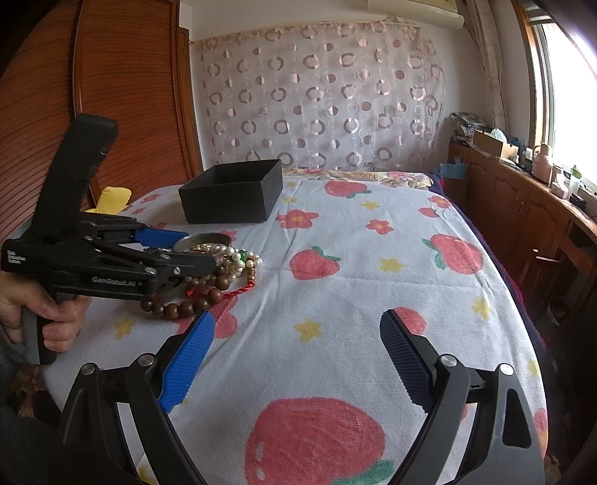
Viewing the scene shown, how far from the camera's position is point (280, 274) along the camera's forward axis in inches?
8.49

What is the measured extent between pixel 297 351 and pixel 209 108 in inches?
96.73

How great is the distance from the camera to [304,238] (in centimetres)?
26.5

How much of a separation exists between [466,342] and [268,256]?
0.673 ft

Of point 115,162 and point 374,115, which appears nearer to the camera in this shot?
point 115,162

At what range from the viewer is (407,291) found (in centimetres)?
18.5

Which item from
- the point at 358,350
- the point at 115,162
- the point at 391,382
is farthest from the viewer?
the point at 115,162

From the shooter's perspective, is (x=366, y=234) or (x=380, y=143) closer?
(x=366, y=234)

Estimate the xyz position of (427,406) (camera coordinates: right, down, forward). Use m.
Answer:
(0.044, 0.052, 0.054)

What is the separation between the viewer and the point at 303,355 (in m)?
0.145

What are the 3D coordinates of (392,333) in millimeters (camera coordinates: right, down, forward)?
(43, 37, 94)

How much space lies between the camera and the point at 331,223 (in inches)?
11.39

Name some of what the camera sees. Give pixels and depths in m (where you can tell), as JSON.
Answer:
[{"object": "yellow plush toy", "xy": [111, 196], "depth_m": 0.565}, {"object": "red cord", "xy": [238, 291]}]

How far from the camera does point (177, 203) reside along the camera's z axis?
0.402 metres

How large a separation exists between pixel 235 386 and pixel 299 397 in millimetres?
42

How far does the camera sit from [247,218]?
0.299m

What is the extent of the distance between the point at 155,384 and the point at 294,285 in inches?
6.01

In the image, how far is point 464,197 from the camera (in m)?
1.466
